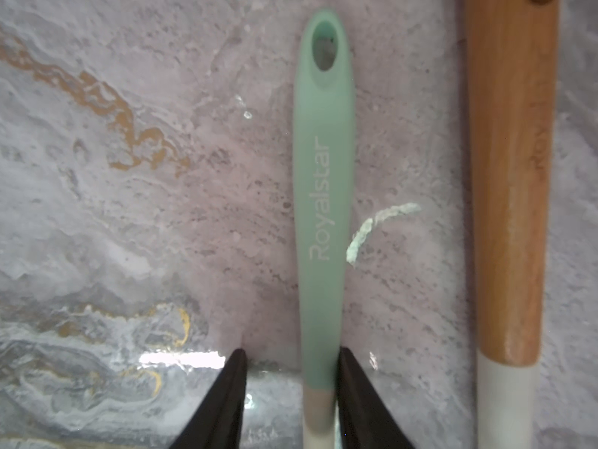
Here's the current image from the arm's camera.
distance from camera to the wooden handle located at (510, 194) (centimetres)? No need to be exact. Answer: It's about 8 centimeters away.
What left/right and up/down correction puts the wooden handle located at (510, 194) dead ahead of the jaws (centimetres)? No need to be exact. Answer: Go 7 centimeters to the right and 6 centimeters up.
